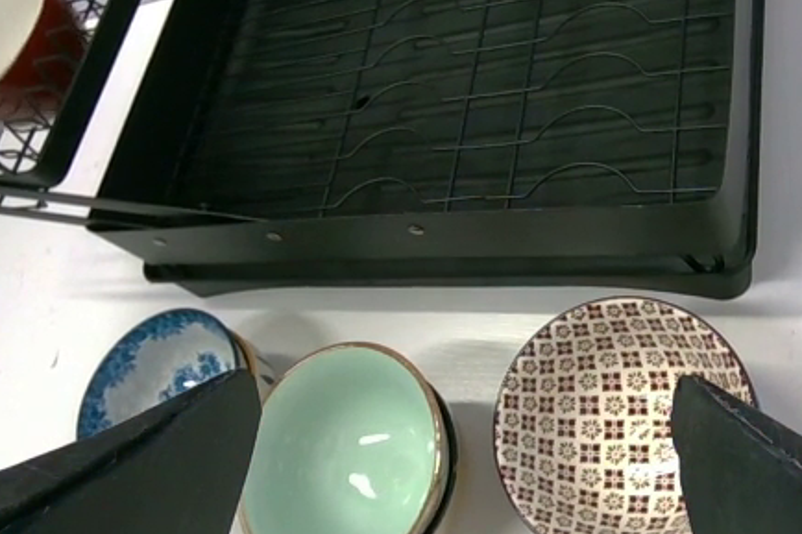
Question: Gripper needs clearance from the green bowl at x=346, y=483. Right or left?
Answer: right

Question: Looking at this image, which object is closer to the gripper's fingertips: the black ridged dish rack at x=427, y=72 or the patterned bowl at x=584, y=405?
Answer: patterned bowl

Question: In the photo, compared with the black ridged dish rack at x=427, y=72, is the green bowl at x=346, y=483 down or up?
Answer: down

